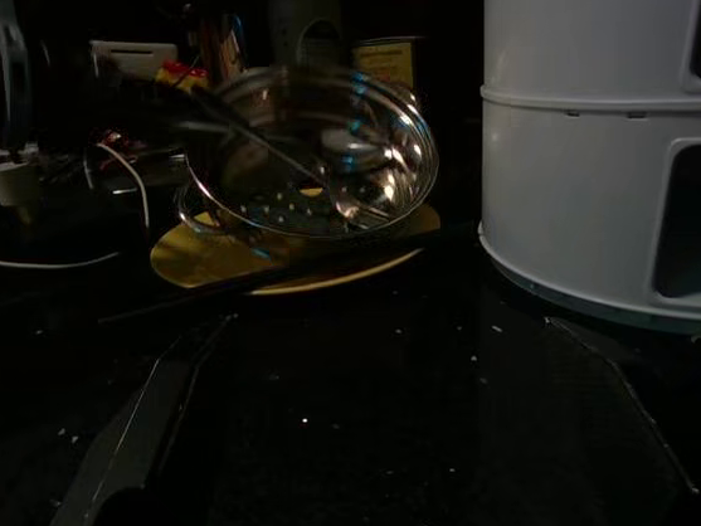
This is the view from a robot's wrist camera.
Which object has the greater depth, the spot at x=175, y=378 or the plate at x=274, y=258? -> The plate at x=274, y=258
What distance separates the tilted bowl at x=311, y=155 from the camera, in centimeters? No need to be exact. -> 38cm
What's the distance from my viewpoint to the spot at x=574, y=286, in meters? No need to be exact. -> 0.27m
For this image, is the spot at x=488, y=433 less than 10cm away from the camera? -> No
